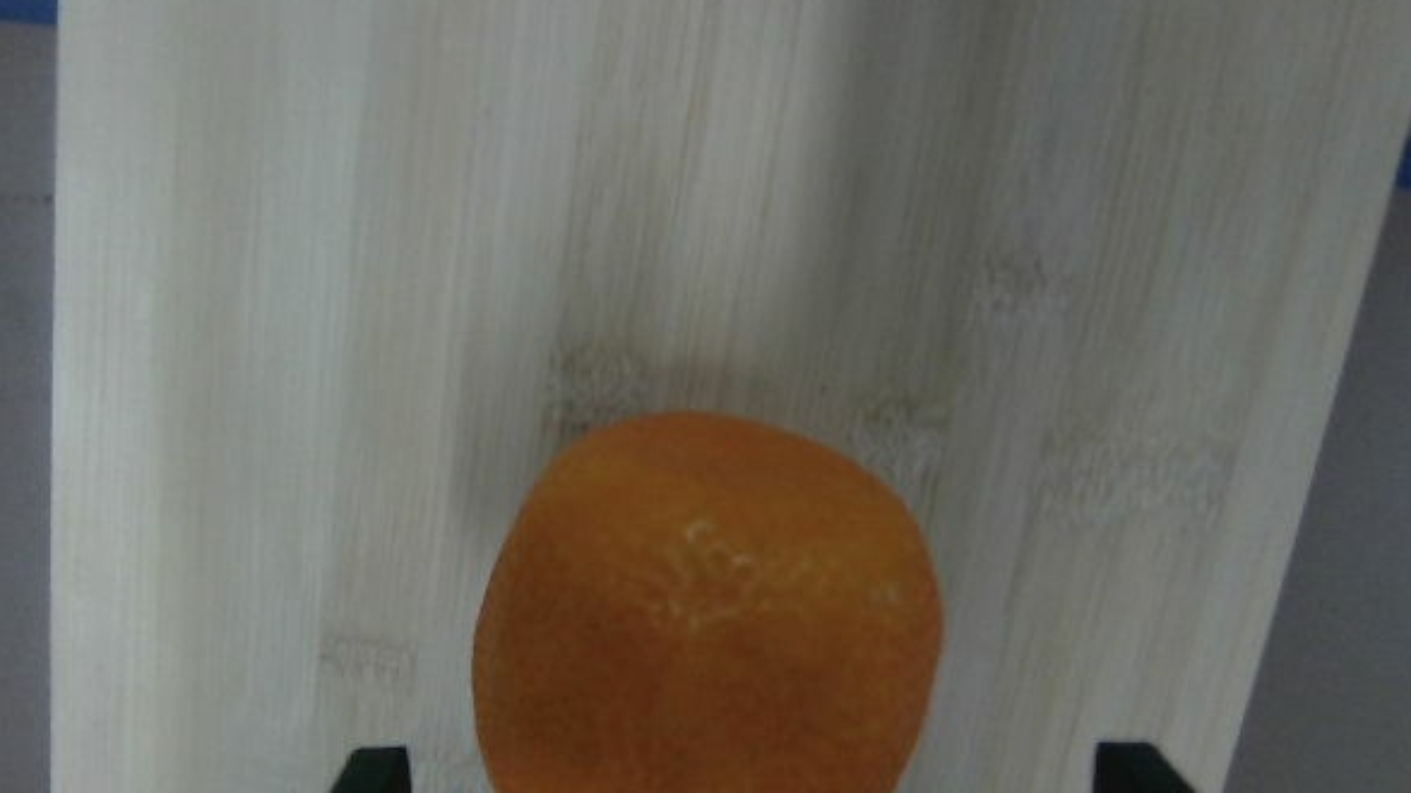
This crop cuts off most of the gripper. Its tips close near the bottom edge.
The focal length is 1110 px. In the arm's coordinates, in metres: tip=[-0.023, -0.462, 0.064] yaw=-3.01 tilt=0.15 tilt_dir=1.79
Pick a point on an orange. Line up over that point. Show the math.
Orange: pixel (710, 657)
Spot straight below the gripper: (741, 773)
Gap right in the picture: about -0.005 m
Gap up in the picture: about 0.024 m
Picture right, in the arm's axes = (cos(yaw), sin(yaw)) = (cos(-3.01), sin(-3.01)) = (-0.991, -0.131)
Picture up, in the arm's axes = (-sin(yaw), cos(yaw)) = (0.131, -0.991)
Move = gap right * picture right + gap up * picture up = -0.005 * (-0.991, -0.131) + 0.024 * (0.131, -0.991) = (0.008, -0.023) m
Target = tip + move = (-0.023, -0.462) + (0.008, -0.023) = (-0.015, -0.485) m
Distance to move = sqrt(0.008^2 + (-0.023)^2) = 0.024 m
Lined up already (within 0.02 m)? 0.024 >= 0.02, so no
